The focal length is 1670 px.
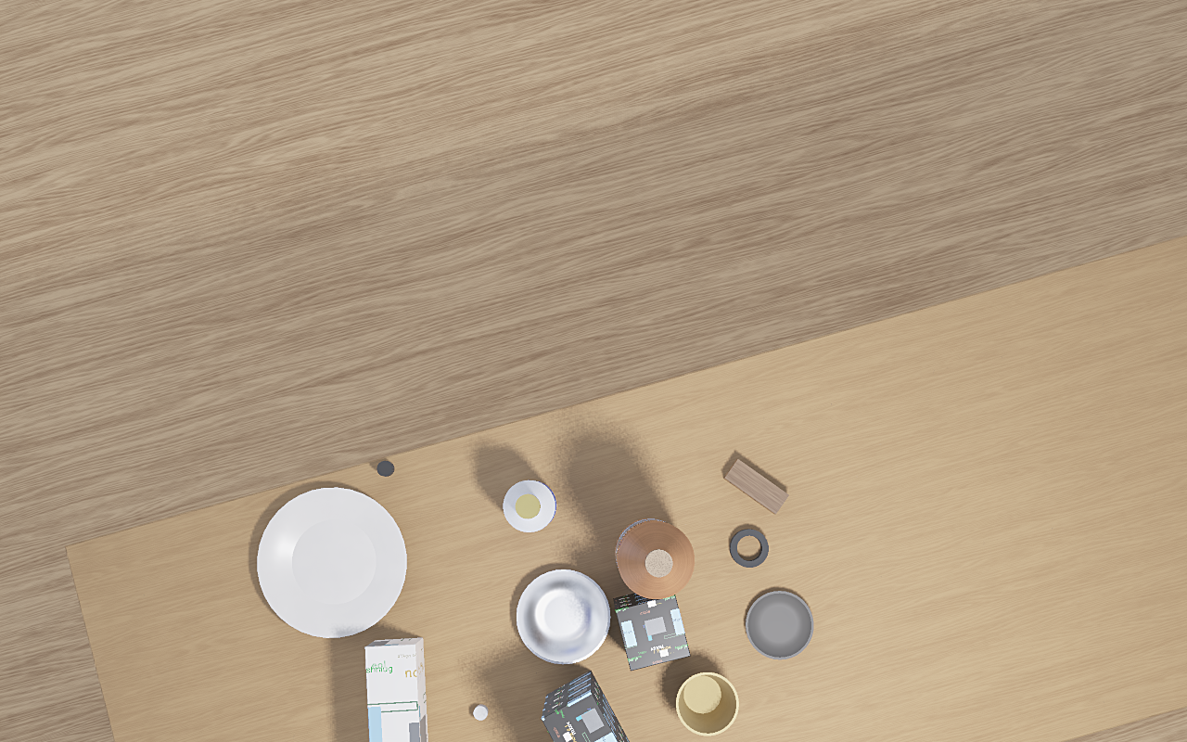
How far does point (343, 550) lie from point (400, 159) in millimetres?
1178

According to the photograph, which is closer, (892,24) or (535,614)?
(535,614)

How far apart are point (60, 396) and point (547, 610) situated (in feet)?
4.49

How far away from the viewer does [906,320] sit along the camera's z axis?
84.67 inches

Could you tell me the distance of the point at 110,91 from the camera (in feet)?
10.27

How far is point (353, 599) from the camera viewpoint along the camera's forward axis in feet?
6.96

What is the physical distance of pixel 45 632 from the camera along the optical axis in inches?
120.44

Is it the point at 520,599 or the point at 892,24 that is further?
the point at 892,24

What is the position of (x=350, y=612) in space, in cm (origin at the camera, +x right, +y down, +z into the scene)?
(-30.8, 30.6, 211.4)

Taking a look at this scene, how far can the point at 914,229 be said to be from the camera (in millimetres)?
3113

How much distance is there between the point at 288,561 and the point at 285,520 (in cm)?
5.3

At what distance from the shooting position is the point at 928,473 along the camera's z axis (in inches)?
84.12

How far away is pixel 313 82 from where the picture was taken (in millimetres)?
3132

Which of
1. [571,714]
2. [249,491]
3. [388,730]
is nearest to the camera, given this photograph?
[571,714]

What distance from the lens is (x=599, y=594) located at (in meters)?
2.11

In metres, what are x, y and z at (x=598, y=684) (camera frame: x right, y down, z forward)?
(0.006, 0.397, 2.107)

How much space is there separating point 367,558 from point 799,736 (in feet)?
1.95

